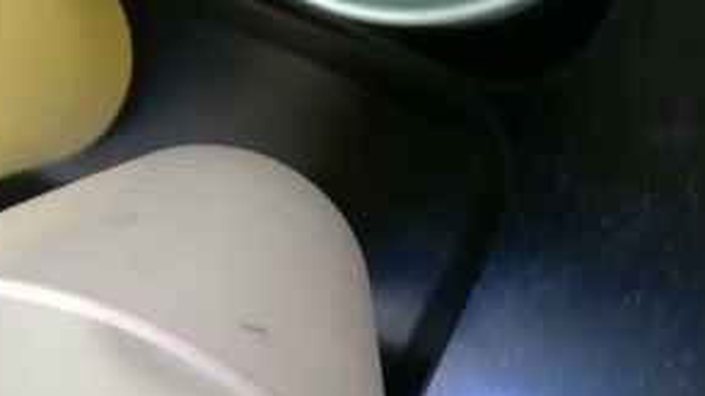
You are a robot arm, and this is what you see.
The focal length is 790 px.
Input: Distance between point (x=51, y=172) and point (x=682, y=257) please
A: 19 millimetres B: 155 millimetres C: 77 millimetres D: 38 millimetres
Output: B
Input: Roughly how far is point (x=414, y=218) from point (x=10, y=59) in the actual scene?
A: 441 millimetres B: 42 millimetres C: 92 millimetres D: 202 millimetres
Output: C
Input: Quick one: depth of point (x=10, y=59)?
A: 142 millimetres B: 270 millimetres C: 75 millimetres D: 40 millimetres
Output: A
Input: Work out how far point (x=682, y=290) is from point (x=382, y=76).
A: 52 millimetres B: 32 millimetres C: 85 millimetres D: 20 millimetres
Output: C
Input: what depth is point (x=414, y=218) at
A: 188 millimetres B: 50 millimetres C: 97 millimetres
Output: A
Input: What's the distance to point (x=382, y=76) from the camera position?
A: 185 millimetres B: 338 millimetres
Output: A
Input: From where this photo was taken, how far away is point (x=682, y=257)?
A: 92 millimetres B: 177 millimetres C: 340 millimetres D: 48 millimetres
Output: B
Input: Depth estimate for point (x=474, y=305), please.
A: 86 millimetres B: 39 millimetres C: 188 millimetres D: 18 millimetres
Output: C
